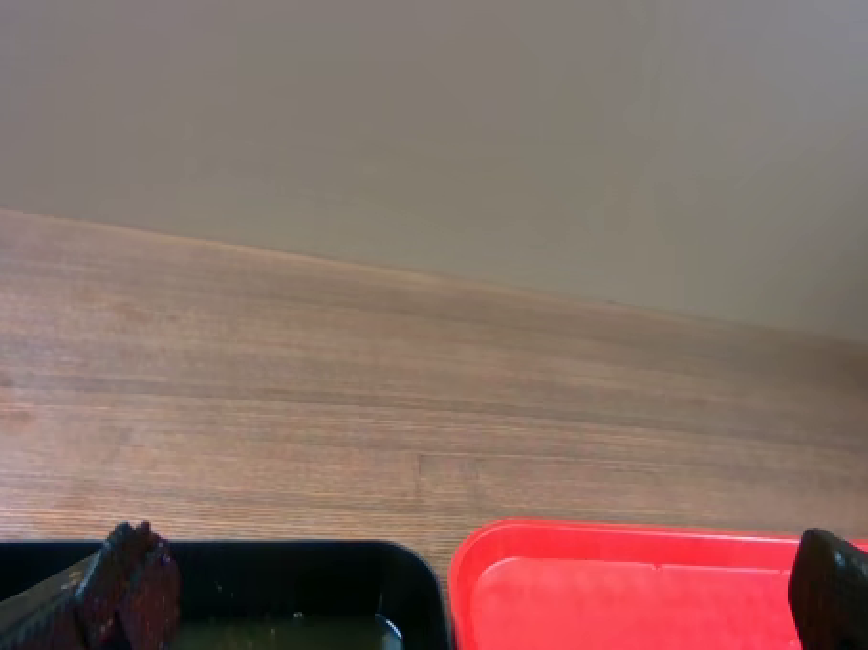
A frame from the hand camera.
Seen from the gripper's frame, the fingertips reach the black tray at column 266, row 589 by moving 8.9 cm to the left, 13.3 cm down and 11.5 cm forward.
